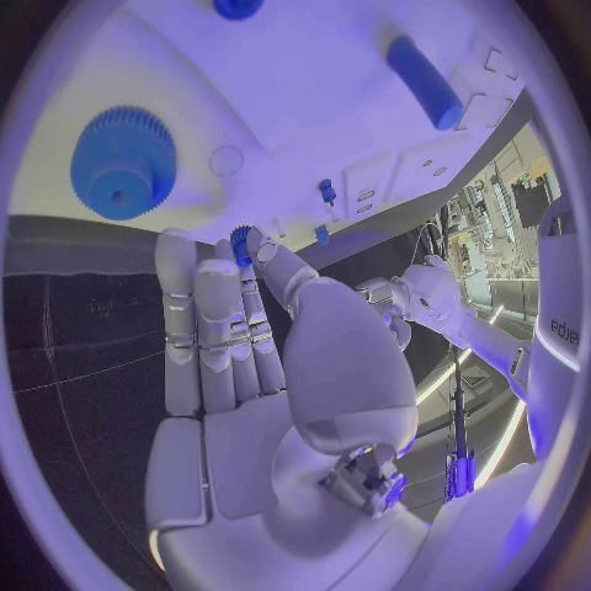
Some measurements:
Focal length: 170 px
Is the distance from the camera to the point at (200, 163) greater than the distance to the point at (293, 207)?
Nope.
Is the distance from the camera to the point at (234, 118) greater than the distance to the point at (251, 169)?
Nope.
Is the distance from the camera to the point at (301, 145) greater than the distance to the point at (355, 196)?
Nope.
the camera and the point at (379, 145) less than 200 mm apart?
Yep.
